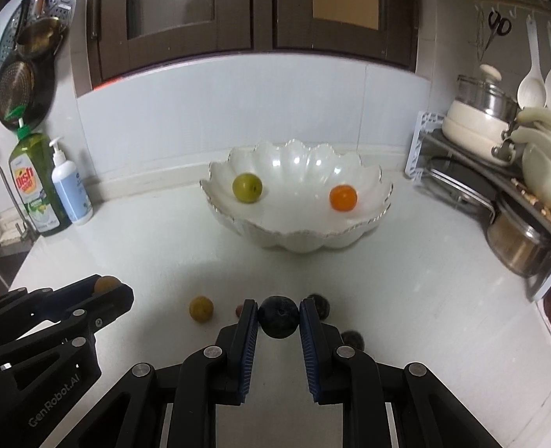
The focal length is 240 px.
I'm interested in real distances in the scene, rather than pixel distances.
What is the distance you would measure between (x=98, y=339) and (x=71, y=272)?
15.8 cm

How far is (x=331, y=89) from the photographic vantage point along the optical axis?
0.416 meters

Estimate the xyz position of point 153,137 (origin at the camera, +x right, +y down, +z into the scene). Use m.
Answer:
(-0.242, -0.175, 0.415)

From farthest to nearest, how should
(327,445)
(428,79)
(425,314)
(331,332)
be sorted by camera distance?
(428,79) > (425,314) > (327,445) > (331,332)

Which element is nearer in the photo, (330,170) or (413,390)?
(413,390)

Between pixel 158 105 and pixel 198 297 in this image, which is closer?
pixel 198 297

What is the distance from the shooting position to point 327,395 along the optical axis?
2.32 inches

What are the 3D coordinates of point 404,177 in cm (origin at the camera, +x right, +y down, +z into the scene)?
(30.6, -11.6, 51.1)

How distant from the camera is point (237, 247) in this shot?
328 millimetres

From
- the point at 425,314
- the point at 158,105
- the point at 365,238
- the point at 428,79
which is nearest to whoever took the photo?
the point at 425,314

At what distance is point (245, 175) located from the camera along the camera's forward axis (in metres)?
0.380

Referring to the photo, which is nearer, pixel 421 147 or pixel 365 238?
pixel 365 238

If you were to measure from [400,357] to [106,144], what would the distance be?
60.4 cm

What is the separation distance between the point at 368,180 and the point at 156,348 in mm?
384

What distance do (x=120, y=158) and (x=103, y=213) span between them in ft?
0.392

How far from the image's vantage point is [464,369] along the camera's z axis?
0.165 meters

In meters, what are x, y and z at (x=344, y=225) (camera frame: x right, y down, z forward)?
(0.101, 0.002, 0.343)

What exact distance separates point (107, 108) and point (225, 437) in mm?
546

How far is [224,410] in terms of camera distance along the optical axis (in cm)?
16.0

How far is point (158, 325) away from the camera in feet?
0.749

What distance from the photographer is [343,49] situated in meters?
0.414

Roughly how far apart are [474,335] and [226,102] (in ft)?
1.755

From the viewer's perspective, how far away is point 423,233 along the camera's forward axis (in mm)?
346
